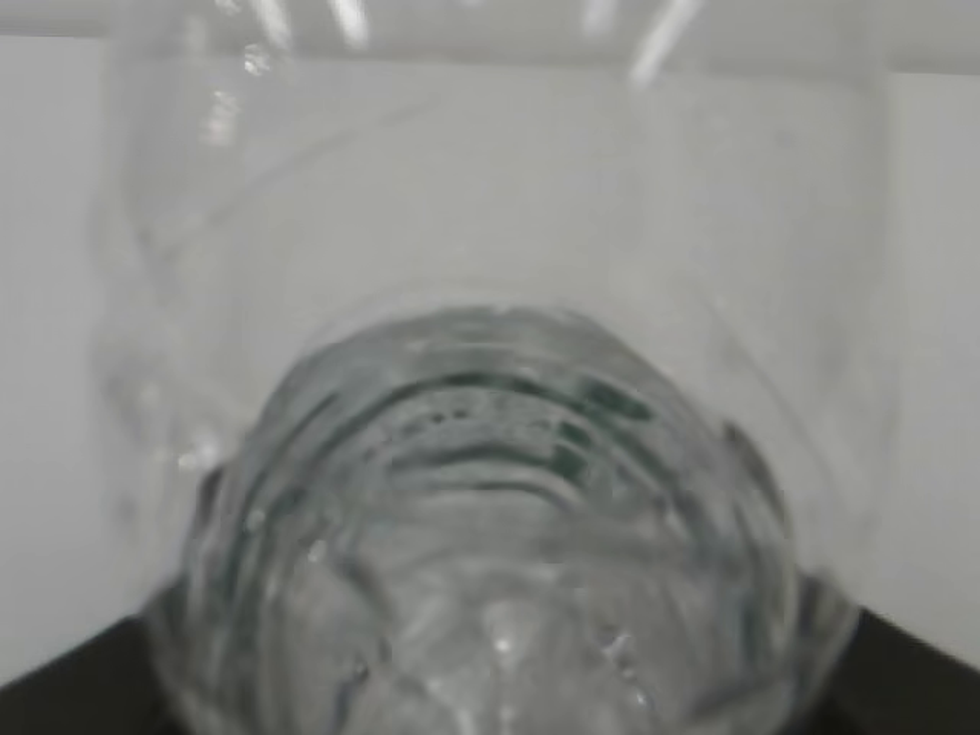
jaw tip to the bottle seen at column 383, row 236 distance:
0.169 m
